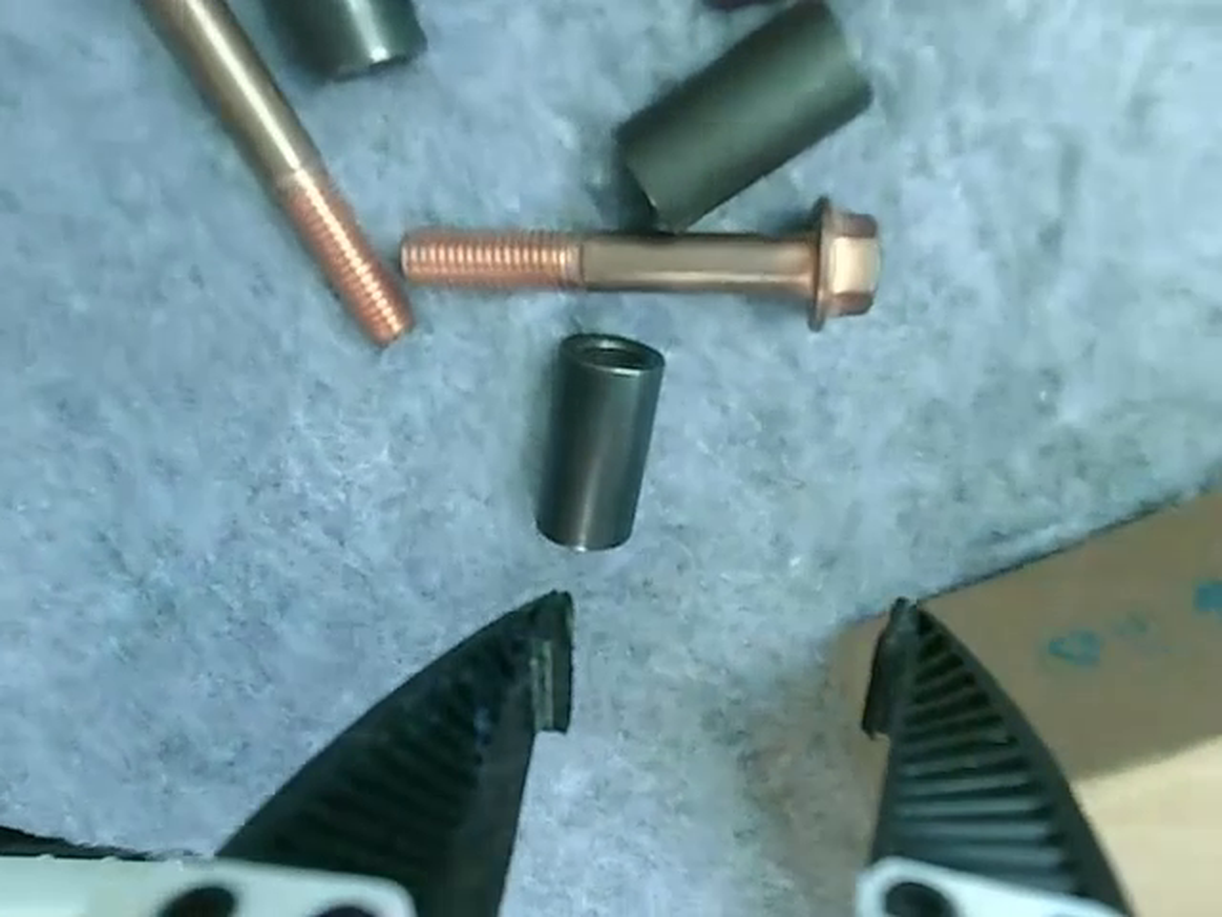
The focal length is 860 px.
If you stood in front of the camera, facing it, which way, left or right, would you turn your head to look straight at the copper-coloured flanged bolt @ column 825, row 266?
left
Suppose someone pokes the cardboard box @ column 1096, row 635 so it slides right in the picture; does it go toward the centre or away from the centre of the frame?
away from the centre
